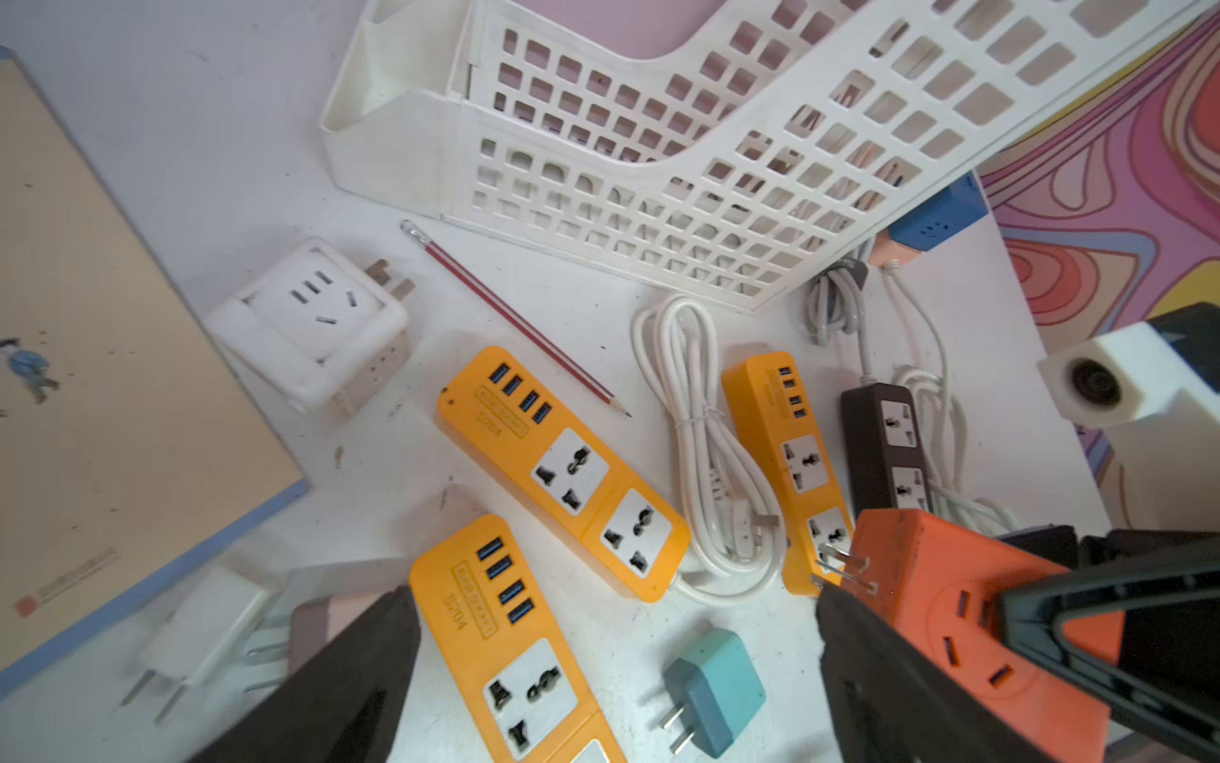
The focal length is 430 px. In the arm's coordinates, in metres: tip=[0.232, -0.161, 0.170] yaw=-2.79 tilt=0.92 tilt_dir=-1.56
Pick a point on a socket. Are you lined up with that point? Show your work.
Socket: pixel (502, 414)
Where the gripper would land if lowered vertically: (506, 586)
Offset right in the image ≈ -0.010 m
Offset up in the image ≈ 0.079 m
Image right, in the arm's axes = (cos(yaw), sin(yaw)) = (cos(-2.79), sin(-2.79)) = (-0.939, -0.344)
Image up, in the arm's axes = (-sin(yaw), cos(yaw)) = (0.344, -0.939)
Move = offset right × image right + offset up × image up = -0.010 × (-0.939, -0.344) + 0.079 × (0.344, -0.939) = (0.037, -0.071) m
Target = tip + move = (0.232, -0.161) + (0.037, -0.071) = (0.269, -0.232) m
Distance to move = √(0.037² + (-0.071)²) = 0.080 m
Lined up (within 0.02 m)? 0.080 ≥ 0.02, so no
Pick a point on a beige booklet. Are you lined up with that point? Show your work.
Beige booklet: pixel (146, 465)
Where the gripper would land if lowered vertically: (506, 586)
Offset right in the image ≈ -0.159 m
Offset up in the image ≈ 0.049 m
Image right, in the arm's axes = (cos(yaw), sin(yaw)) = (cos(-2.79), sin(-2.79)) = (-0.939, -0.344)
Image up, in the arm's axes = (-sin(yaw), cos(yaw)) = (0.344, -0.939)
Move = offset right × image right + offset up × image up = -0.159 × (-0.939, -0.344) + 0.049 × (0.344, -0.939) = (0.166, 0.009) m
Target = tip + move = (0.232, -0.161) + (0.166, 0.009) = (0.398, -0.152) m
Distance to move = √(0.166² + 0.009²) = 0.166 m
Lined up (within 0.02 m)? 0.166 ≥ 0.02, so no
